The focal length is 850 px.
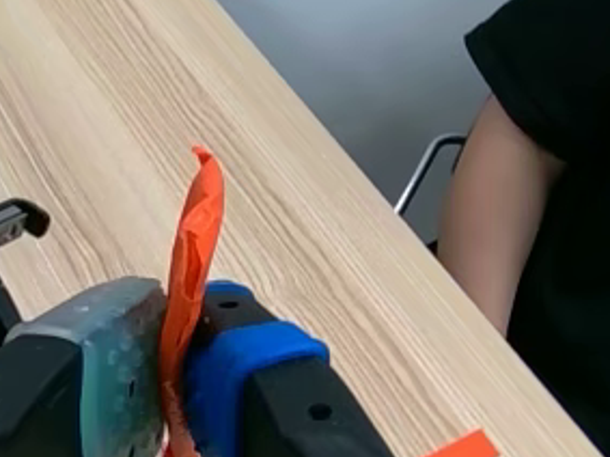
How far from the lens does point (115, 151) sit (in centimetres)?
58.1

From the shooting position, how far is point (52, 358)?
0.314 feet

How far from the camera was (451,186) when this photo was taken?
2.486 ft

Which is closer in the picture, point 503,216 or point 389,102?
point 503,216

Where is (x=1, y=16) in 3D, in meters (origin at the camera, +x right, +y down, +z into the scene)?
(-0.232, -0.162, 0.644)

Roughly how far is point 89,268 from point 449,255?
335 mm

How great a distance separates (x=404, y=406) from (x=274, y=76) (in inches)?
12.09

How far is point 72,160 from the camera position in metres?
0.56

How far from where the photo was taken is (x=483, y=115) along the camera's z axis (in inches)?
29.55

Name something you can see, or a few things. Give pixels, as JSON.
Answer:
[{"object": "orange-red strip", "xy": [190, 268]}]

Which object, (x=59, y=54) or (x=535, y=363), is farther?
(x=535, y=363)

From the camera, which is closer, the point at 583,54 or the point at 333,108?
the point at 583,54

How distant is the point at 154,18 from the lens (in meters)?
0.70

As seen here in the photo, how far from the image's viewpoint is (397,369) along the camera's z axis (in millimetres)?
523

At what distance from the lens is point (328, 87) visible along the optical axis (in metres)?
0.97

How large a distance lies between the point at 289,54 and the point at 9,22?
0.37m

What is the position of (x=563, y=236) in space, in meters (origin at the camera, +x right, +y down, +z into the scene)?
(0.210, 0.007, 0.702)
